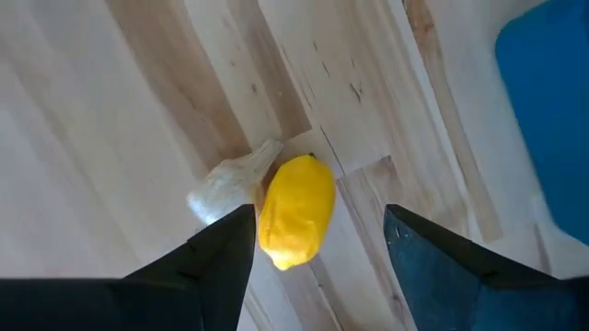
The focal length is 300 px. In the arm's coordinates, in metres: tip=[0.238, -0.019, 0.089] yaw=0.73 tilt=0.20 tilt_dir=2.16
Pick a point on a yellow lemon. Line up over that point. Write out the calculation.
Yellow lemon: pixel (296, 223)
Spot straight below the gripper: (311, 184)
Error right in the image: about -0.009 m
Error up in the image: about -0.020 m
Image right, in the arm's axes = (cos(yaw), sin(yaw)) = (cos(0.73), sin(0.73)) = (0.745, 0.667)
Image up, in the arm's axes = (-sin(yaw), cos(yaw)) = (-0.667, 0.745)
Move = error right * image right + error up * image up = -0.009 * (0.745, 0.667) + (-0.020) * (-0.667, 0.745) = (0.007, -0.021) m
New position = tip + move = (0.238, -0.019) + (0.007, -0.021) = (0.245, -0.040) m
Length of the move = sqrt(0.007^2 + (-0.021)^2) = 0.022 m
Lined up to begin with (within 0.02 m)? 0.022 >= 0.02, so no
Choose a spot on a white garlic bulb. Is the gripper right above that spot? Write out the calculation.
White garlic bulb: pixel (225, 188)
Spot straight below the gripper: (311, 184)
Error right in the image: about -0.049 m
Error up in the image: about -0.001 m
Image right, in the arm's axes = (cos(yaw), sin(yaw)) = (cos(0.73), sin(0.73)) = (0.745, 0.667)
Image up, in the arm's axes = (-sin(yaw), cos(yaw)) = (-0.667, 0.745)
Move = error right * image right + error up * image up = -0.049 * (0.745, 0.667) + (-0.001) * (-0.667, 0.745) = (-0.036, -0.033) m
New position = tip + move = (0.238, -0.019) + (-0.036, -0.033) = (0.202, -0.052) m
Length of the move = sqrt((-0.036)^2 + (-0.033)^2) = 0.049 m
Lined up (within 0.02 m)? 0.049 >= 0.02, so no
